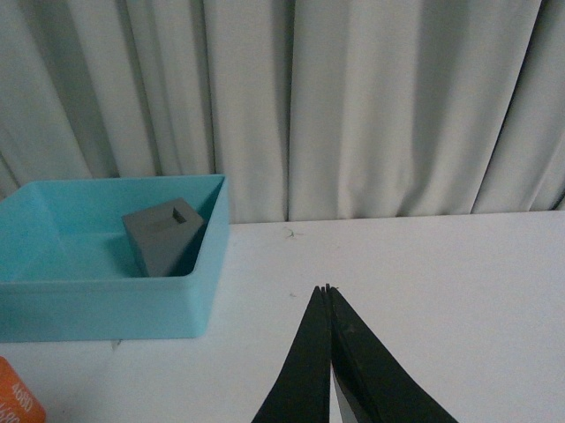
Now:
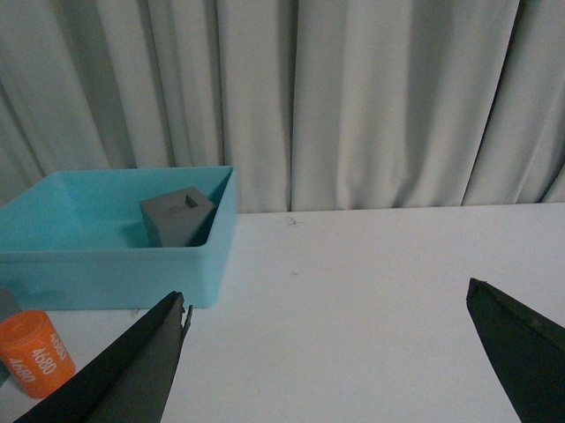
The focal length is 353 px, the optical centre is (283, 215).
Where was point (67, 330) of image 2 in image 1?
[40, 365]
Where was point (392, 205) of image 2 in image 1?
[397, 214]
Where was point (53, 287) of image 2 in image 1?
[23, 318]
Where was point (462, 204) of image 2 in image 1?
[472, 211]
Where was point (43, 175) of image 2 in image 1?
[18, 185]
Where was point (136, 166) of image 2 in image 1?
[119, 173]
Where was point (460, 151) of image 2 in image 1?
[471, 156]
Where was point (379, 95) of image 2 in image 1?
[384, 97]
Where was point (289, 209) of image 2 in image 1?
[286, 218]
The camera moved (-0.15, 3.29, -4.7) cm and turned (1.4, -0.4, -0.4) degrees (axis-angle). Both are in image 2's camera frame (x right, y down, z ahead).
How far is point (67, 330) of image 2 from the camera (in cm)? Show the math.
In image 1: (40, 365)
Lens distortion: small
Without the rotation = (40, 365) rotated by (-1.4, 0.4, 0.4) degrees = (40, 373)
Disparity in y = 373 - 330 = 43 px
Pixels from centre = 373 - 215 = 158 px
Depth = (focal length * move down - pixels from centre * move ahead) / disparity = (353 * 3.29 - 158 * (-4.7)) / 43 = (1161.37 - (-742.6)) / 43 = 1903.97 / 43 = 44.3 cm
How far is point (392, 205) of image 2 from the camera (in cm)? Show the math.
In image 1: (397, 214)
Lens distortion: small
Without the rotation = (397, 214) rotated by (-1.4, 0.4, 0.4) degrees = (400, 223)
Disparity in y = 223 - 205 = 18 px
Pixels from centre = 223 - 215 = 8 px
Depth = (focal length * move down - pixels from centre * move ahead) / disparity = (353 * 3.29 - 8 * (-4.7)) / 18 = (1161.37 - (-37.6)) / 18 = 1198.97 / 18 = 66.6 cm
